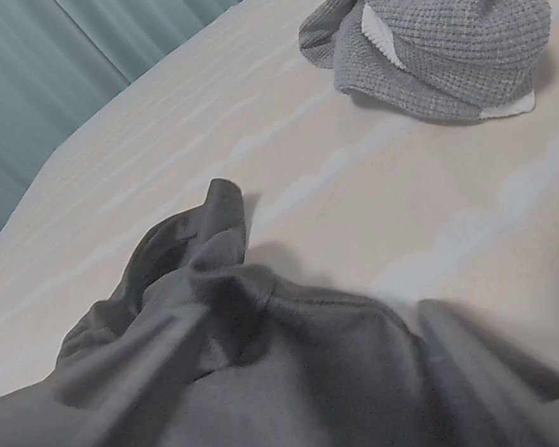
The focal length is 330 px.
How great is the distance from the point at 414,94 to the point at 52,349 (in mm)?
311

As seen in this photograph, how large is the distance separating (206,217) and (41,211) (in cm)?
62.0

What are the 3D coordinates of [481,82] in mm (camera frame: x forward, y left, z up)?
(110, -83, 54)

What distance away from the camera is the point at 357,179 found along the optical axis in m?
0.158

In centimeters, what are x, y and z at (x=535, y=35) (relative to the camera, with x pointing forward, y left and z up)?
(8.7, -9.7, 6.5)

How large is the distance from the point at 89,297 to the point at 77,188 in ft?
1.063

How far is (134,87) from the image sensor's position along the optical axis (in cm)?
88.5

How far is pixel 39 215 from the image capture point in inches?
22.36

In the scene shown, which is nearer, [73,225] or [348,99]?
[348,99]

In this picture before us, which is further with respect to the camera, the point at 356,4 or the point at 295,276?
the point at 356,4

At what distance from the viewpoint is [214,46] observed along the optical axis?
56.9cm

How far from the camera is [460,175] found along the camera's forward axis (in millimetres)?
124

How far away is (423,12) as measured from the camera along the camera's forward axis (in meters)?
0.108

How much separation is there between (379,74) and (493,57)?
0.062 meters

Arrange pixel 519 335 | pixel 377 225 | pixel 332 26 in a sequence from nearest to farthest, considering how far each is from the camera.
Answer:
pixel 519 335
pixel 377 225
pixel 332 26

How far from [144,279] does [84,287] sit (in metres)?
0.166

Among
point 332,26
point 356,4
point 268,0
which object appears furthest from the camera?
point 268,0

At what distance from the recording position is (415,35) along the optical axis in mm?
113

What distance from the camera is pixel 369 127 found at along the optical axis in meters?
0.173

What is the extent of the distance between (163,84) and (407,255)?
0.641 m

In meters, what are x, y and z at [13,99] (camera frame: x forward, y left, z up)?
(1.315, 1.360, 0.537)

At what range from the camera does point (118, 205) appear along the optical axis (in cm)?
32.8

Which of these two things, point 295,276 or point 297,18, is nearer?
point 295,276
